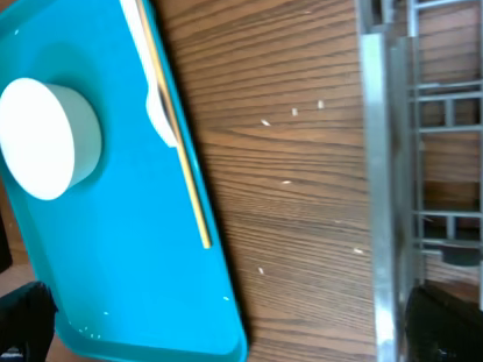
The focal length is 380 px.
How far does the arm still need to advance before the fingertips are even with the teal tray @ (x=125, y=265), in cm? ~25.8 cm.
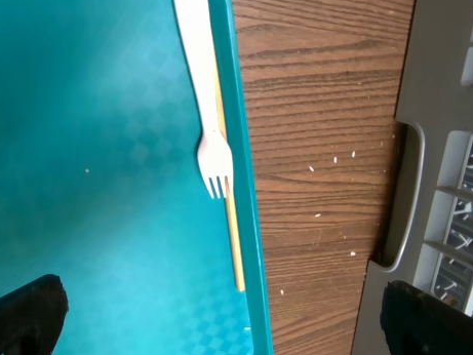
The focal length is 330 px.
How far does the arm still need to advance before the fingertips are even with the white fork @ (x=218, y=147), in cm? ~16.0 cm.
